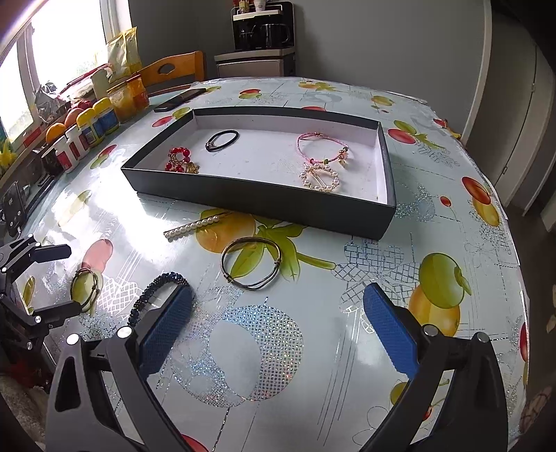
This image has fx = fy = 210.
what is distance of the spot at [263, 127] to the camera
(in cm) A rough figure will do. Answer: The spot at [263, 127] sits about 30 cm away.
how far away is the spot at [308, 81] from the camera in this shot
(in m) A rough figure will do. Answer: The spot at [308, 81] sits about 0.52 m away.
